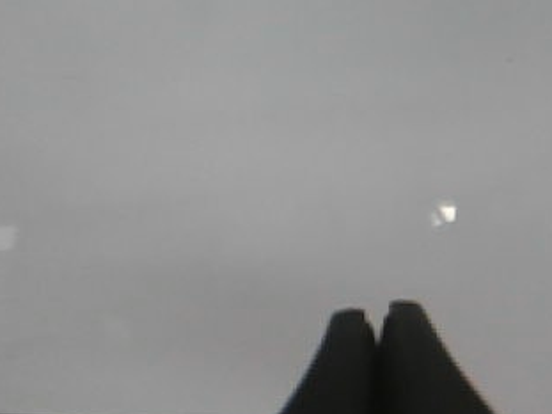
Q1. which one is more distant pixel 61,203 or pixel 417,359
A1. pixel 61,203

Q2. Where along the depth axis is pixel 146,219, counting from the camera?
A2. 9.5 inches

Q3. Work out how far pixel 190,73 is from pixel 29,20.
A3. 1.9 inches

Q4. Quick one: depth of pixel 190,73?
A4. 9.2 inches

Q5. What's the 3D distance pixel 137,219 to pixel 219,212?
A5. 0.9 inches

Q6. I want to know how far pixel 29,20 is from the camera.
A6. 9.6 inches

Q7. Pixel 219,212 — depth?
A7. 9.3 inches

